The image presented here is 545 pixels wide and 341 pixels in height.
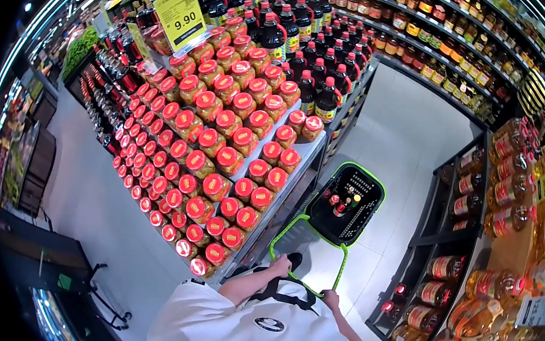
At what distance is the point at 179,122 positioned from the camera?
0.561 m

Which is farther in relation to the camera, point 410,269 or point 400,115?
point 400,115

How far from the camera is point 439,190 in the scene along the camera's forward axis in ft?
4.338

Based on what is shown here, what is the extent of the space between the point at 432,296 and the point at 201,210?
4.102 feet

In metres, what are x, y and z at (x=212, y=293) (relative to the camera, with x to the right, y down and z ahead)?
(-0.116, 0.225, 0.310)

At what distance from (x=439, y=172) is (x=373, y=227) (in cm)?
89.2

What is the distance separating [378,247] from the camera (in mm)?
1439

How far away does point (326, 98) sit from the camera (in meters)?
0.769

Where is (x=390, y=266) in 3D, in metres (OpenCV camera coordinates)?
(0.995, 0.859, 1.381)

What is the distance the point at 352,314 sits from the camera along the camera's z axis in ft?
4.198

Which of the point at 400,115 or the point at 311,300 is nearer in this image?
the point at 311,300

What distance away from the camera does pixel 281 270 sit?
66.2cm

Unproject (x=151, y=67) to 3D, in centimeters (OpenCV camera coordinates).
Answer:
(-49.5, -39.5, 62.0)

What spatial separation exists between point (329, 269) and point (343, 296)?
0.289 metres

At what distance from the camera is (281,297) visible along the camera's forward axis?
468 mm

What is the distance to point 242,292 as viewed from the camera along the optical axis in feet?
1.411

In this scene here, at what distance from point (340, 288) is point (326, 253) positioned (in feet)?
1.133

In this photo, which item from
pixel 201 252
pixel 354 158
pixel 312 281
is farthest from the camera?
pixel 354 158

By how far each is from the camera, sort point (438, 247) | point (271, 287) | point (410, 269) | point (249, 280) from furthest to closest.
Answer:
point (410, 269)
point (438, 247)
point (271, 287)
point (249, 280)

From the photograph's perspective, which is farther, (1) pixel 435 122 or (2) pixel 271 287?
(1) pixel 435 122

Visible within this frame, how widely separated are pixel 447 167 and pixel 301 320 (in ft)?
6.274

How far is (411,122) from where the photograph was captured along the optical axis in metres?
1.843

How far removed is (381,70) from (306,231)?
7.600 ft
